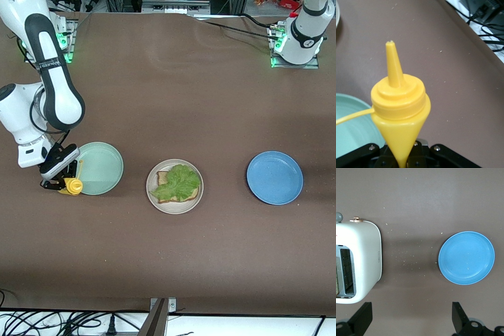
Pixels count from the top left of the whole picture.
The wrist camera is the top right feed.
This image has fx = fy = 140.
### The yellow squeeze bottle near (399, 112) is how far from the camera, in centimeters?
8.7

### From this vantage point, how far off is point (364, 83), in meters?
0.273

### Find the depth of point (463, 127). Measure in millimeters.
290

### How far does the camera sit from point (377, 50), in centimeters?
30.8

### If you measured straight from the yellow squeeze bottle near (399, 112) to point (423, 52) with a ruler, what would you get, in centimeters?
26.9

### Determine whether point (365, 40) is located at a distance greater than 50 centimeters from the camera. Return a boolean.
false

